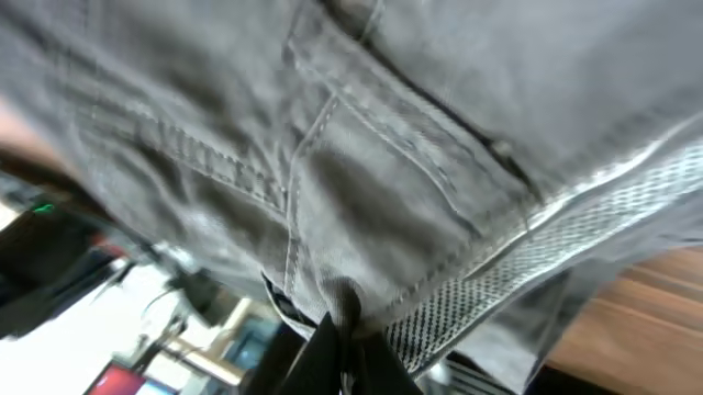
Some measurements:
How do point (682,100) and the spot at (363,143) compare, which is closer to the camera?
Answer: point (682,100)
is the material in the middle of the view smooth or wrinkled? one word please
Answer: wrinkled
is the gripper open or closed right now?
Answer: closed, pinching some fabric
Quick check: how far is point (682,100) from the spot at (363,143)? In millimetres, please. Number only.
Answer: 86
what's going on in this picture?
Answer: a black gripper is holding a grey garment with stitched seams and a mesh strip, with a wooden surface and a blurry, cluttered room behind it.
